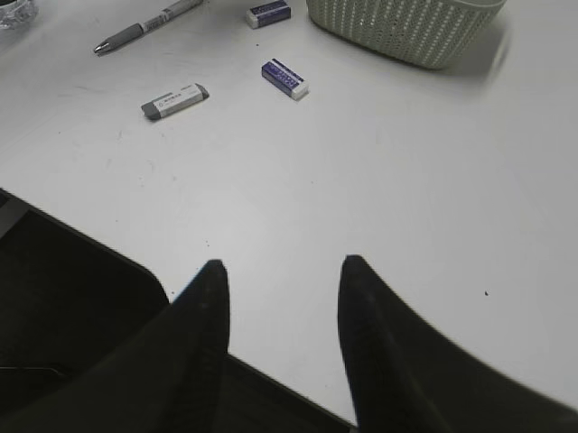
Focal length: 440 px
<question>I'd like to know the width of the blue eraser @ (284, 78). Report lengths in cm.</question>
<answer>approximately 2.2cm</answer>
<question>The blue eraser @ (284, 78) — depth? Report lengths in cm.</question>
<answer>approximately 43.9cm</answer>
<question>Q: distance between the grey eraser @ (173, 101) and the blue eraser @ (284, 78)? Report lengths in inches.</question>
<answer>approximately 4.3in</answer>
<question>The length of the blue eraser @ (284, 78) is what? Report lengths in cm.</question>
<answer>approximately 5.2cm</answer>
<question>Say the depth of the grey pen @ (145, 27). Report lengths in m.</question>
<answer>approximately 0.466m</answer>
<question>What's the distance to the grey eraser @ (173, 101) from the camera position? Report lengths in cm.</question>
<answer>approximately 41.4cm</answer>
